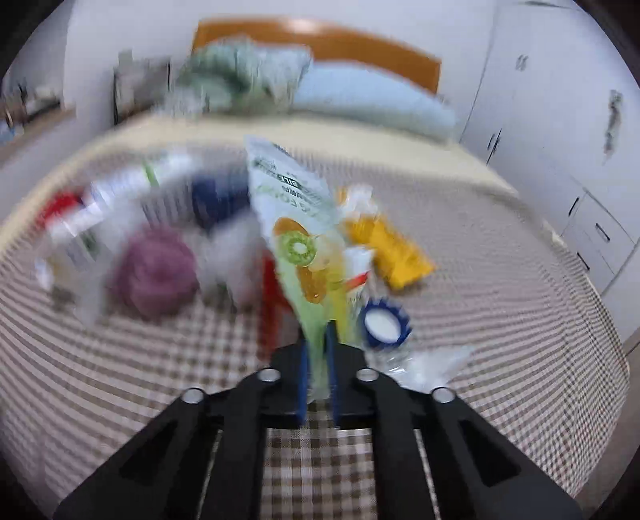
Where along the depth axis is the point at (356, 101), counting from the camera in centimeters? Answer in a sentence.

From the viewpoint of this photo, the point at (356, 101) is 87.2 cm away.

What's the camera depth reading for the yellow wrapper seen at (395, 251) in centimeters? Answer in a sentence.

The z-distance from the camera to the yellow wrapper seen at (395, 251) is 29.9 cm.

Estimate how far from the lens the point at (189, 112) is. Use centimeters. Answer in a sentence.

The range from the camera to the point at (189, 112) is 67.4 cm.

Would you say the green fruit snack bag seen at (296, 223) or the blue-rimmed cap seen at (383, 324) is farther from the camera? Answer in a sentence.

Given the green fruit snack bag seen at (296, 223) and the blue-rimmed cap seen at (383, 324), the farther one from the lens is the blue-rimmed cap.

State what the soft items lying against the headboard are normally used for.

Resting the head while sleeping

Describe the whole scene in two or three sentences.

A black two-fingered gripper holds a pale green packet with fruit pictures on it above a bed with a checked cover. Various items and wrappers, including a purple bundle, a yellow packet and a round blue-rimmed object, are scattered on the bed. Pillows and a wooden headboard are at the far end, with white cabinets to the right.

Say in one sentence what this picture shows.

A robotic gripper is holding up a fruit-printed packet over a bed strewn with assorted small items and wrappers.

